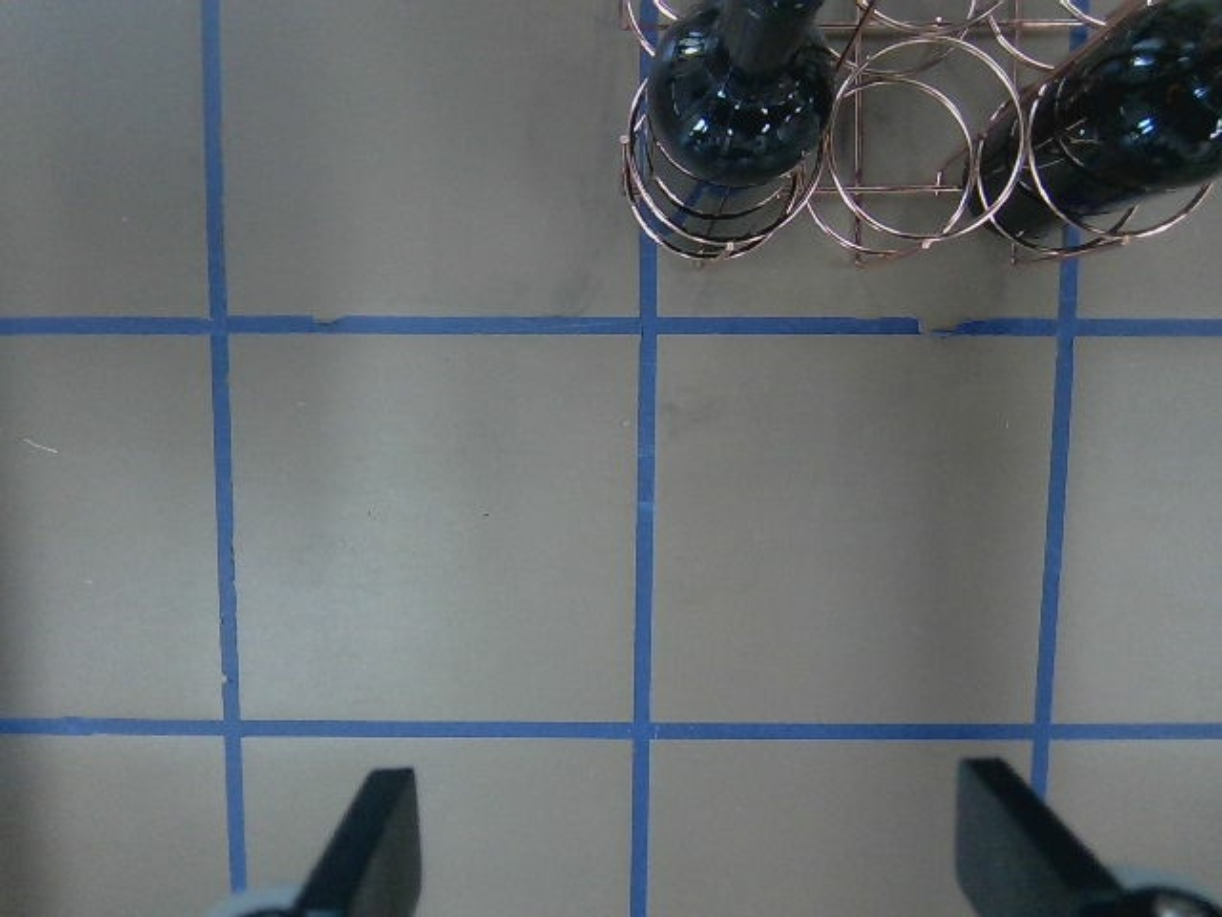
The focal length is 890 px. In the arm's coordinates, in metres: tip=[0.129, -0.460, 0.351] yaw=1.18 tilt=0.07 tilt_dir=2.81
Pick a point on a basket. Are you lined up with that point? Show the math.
Basket: pixel (898, 170)
Spot straight below the gripper: (640, 529)
Offset right in the image: about 0.148 m
Offset up in the image: about 0.200 m
Image right, in the arm's axes = (cos(yaw), sin(yaw)) = (cos(1.18), sin(1.18)) = (0.381, 0.925)
Image up, in the arm's axes = (-sin(yaw), cos(yaw)) = (-0.925, 0.381)
Move = offset right * image right + offset up * image up = 0.148 * (0.381, 0.925) + 0.200 * (-0.925, 0.381) = (-0.129, 0.213) m
Target = tip + move = (0.129, -0.460) + (-0.129, 0.213) = (0.000, -0.247) m
Length of the move = sqrt((-0.129)^2 + 0.213^2) = 0.249 m
Lined up (within 0.02 m)? 0.249 >= 0.02, so no
